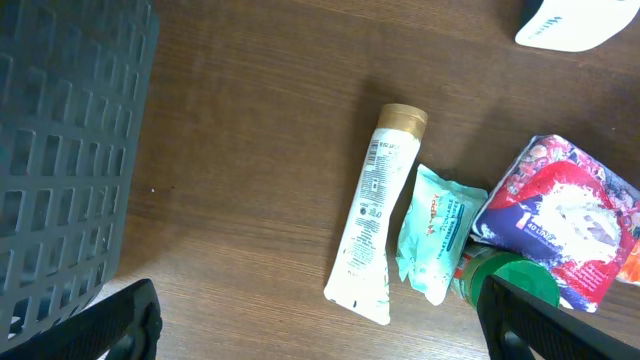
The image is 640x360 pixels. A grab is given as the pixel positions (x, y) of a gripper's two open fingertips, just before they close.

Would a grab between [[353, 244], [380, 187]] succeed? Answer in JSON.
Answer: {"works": false, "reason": "too_narrow"}

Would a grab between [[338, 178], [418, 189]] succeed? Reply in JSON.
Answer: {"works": false, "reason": "blocked"}

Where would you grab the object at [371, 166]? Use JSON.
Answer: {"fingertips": [[340, 203], [395, 213]]}

